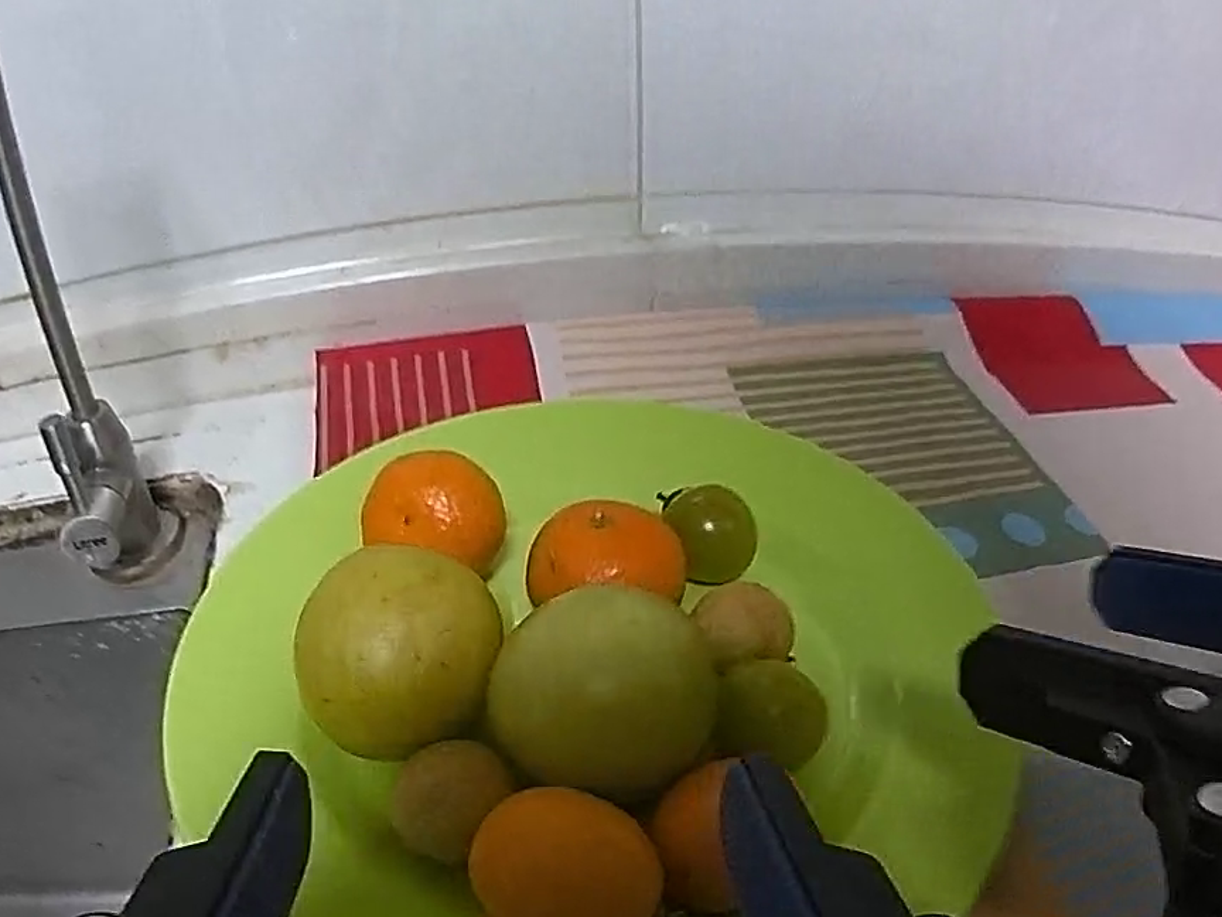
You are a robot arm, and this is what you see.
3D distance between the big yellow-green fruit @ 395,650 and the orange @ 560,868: 5.9 centimetres.
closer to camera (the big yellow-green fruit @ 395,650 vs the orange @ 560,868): The orange.
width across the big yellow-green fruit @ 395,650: 4.5 centimetres.
